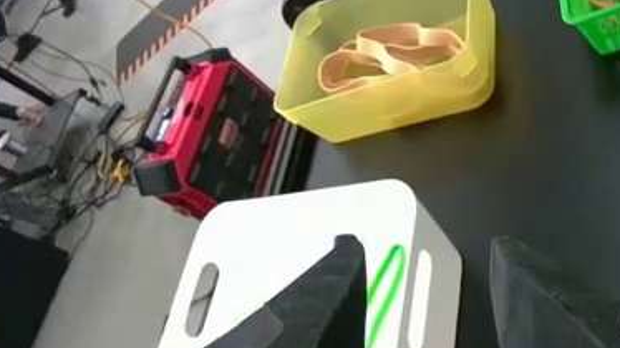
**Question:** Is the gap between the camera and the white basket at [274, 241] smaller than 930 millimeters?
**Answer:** Yes.

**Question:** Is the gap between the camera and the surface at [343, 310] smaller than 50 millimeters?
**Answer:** No.

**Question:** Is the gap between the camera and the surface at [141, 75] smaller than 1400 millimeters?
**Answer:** No.

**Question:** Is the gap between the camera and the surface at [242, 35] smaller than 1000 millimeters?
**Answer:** No.

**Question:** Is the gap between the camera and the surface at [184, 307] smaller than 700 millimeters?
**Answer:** Yes.

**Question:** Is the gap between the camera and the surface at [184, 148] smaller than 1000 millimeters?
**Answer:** No.

